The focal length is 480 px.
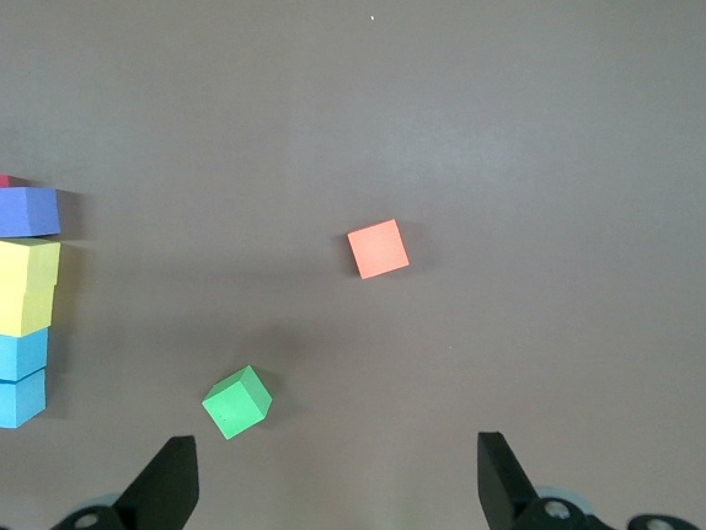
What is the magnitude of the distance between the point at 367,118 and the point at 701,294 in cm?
53.2

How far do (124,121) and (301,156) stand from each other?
0.777 feet

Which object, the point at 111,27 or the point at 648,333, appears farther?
the point at 648,333

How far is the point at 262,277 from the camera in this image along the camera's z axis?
661 millimetres

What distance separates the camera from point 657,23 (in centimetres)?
60.4

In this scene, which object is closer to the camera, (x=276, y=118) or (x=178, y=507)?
(x=178, y=507)

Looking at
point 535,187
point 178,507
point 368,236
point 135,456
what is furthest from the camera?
point 135,456

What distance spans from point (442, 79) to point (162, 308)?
48.9 centimetres

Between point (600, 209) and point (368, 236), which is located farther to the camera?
point (600, 209)

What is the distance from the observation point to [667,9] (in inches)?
23.69

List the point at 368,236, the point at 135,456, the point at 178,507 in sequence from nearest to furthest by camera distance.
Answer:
the point at 178,507
the point at 368,236
the point at 135,456

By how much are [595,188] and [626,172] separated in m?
0.05

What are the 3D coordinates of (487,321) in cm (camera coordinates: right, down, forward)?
(19.0, 8.0, 66.4)

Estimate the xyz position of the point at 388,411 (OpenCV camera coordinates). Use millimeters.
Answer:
(51, 212, 686)

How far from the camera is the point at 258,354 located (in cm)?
67.7

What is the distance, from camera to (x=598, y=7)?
60.4cm

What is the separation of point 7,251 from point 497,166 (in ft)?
2.08

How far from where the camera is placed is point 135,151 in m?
0.64

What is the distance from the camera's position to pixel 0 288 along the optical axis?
0.61m

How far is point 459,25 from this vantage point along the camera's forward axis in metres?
0.61

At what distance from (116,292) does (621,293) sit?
27.84 inches

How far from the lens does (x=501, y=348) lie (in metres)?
0.67

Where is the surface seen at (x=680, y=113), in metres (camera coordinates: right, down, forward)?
(0.440, -0.203, 0.619)
